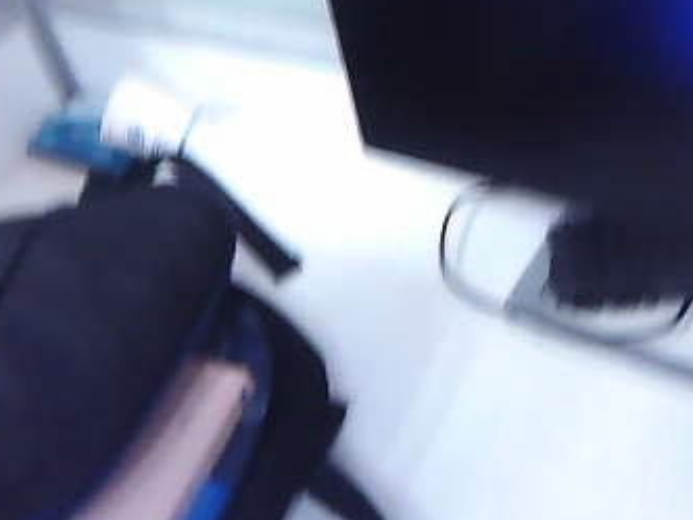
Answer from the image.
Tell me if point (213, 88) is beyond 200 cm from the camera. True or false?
false
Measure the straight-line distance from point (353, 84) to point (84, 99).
Looks like 48.2 cm.
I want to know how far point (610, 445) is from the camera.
Approximately 59.2 cm.
